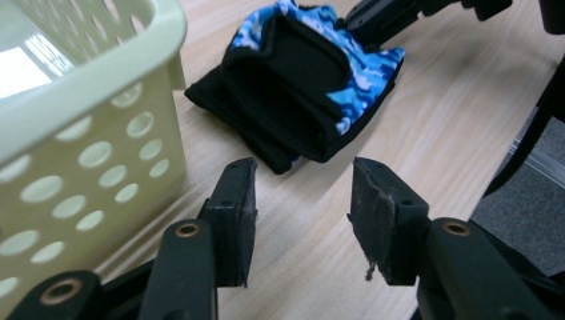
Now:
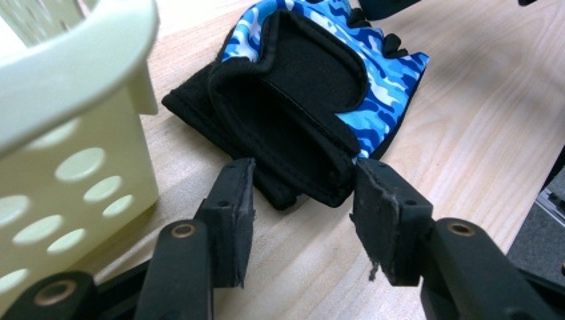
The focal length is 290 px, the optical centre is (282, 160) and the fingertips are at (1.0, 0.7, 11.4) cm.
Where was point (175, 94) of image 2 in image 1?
[194, 87]
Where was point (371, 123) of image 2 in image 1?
[353, 99]
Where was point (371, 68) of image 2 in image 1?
[353, 60]
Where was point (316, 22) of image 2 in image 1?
[306, 24]
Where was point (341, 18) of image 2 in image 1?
[328, 23]
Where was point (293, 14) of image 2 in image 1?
[288, 17]
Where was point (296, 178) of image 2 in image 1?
[291, 143]
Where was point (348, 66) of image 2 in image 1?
[334, 58]
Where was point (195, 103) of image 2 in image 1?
[210, 92]
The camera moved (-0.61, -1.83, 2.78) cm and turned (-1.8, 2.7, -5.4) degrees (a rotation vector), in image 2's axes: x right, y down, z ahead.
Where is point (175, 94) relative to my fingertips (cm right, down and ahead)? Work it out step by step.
Same point in image 1: (194, 87)
Lens distortion: small
Without the rotation = (194, 87) rotated by (1.8, -2.7, 5.4) degrees = (186, 67)
Shift in y = 67 - 94 = -27 px
Pixels from centre = 67 - 160 = -93 px
Depth = (focal length * move down - pixels from centre * move ahead) / shift = (290 * (-1.83) - (-93) * 2.78) / (-27) = (-530.7 - (-258.54)) / (-27) = -272.16 / (-27) = 10.1 cm
Right of the camera = (x - centre x) * depth / focal length = (175 - 282) * 10.1 / 290 = -3.7 cm
Down from the camera = (y - centre y) * depth / focal length = (94 - 160) * 10.1 / 290 = -2.3 cm
Offset = (right, down, depth) - fingertips = (-3.7, -2.3, 10.1) - (1.0, 0.7, 11.4) = (-4.7, -3.0, -1.3) cm
Would the fingertips close on that exact spot? no
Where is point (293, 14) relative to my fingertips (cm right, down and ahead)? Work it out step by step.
Same point in image 1: (288, 17)
Lens distortion: small
Without the rotation = (288, 17) rotated by (1.8, -2.7, 5.4) degrees = (288, 6)
Shift in y = 6 - 14 = -8 px, too small to triangulate
Estimated depth ≈ 11.1 cm
Right of the camera = (x - centre x) * depth / focal length = (293 - 282) * 11.1 / 290 = 0.4 cm
Down from the camera = (y - centre y) * depth / focal length = (14 - 160) * 11.1 / 290 = -5.6 cm
Offset = (right, down, depth) - fingertips = (0.4, -5.6, 11.1) - (1.0, 0.7, 11.4) = (-0.6, -6.3, -0.3) cm
Would the fingertips close on that exact spot? no
